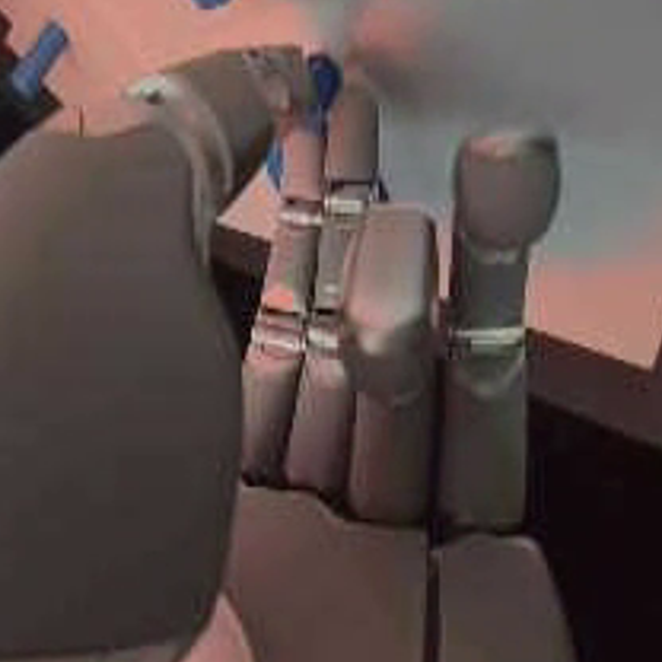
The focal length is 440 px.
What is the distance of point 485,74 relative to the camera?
10.6 centimetres

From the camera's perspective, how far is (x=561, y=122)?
4.20 inches

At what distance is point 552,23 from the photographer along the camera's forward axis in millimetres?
85

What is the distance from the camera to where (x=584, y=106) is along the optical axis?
9.9 centimetres

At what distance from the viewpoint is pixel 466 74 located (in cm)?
11.0

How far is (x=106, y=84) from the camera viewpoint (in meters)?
0.22
